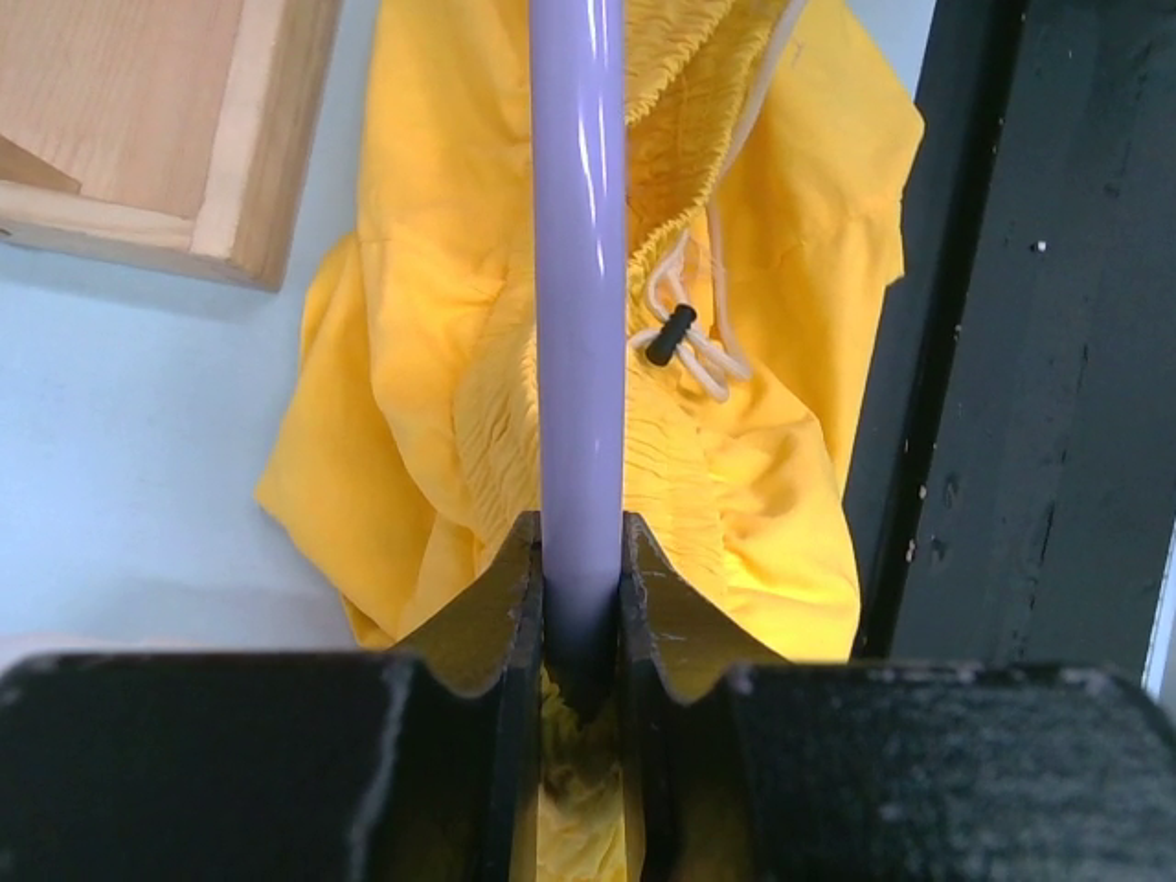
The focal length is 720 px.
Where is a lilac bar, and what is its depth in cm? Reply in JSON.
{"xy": [577, 35], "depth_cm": 8.8}
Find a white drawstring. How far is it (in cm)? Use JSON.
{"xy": [717, 362], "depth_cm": 26.4}
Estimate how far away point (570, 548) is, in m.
0.107
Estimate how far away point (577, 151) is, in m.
0.091
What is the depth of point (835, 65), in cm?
26.9
